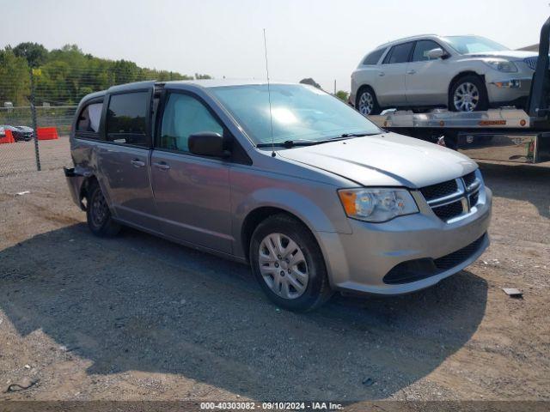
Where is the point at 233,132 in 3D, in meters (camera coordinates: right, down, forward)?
(-0.35, -0.61, 4.38)

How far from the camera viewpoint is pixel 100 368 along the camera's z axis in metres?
3.43

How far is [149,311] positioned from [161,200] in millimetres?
1253

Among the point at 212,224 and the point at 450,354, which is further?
the point at 212,224

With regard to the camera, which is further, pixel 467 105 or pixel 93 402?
pixel 467 105

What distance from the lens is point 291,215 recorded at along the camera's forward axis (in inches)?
155

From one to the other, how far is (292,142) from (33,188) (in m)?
7.77

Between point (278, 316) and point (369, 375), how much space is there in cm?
103

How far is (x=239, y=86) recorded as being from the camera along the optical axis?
502 cm

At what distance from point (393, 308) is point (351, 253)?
2.59 ft

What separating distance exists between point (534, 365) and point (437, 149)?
6.55 feet

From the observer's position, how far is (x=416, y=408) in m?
2.87

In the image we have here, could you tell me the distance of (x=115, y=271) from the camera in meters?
5.27

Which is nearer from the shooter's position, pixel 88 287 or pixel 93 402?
pixel 93 402

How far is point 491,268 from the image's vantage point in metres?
4.89

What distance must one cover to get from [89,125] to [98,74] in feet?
65.9

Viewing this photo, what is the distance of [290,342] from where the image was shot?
365 centimetres

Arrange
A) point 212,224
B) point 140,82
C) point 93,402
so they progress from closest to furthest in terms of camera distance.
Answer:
point 93,402, point 212,224, point 140,82

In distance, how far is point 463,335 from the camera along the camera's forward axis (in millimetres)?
3643

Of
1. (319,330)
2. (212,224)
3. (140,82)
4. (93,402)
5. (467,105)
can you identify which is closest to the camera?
(93,402)

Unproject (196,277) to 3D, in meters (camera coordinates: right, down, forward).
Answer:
(-0.74, 0.68, 4.98)

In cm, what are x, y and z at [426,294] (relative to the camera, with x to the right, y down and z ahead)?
(124, 73, 430)

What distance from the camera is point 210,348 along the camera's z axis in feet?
11.9
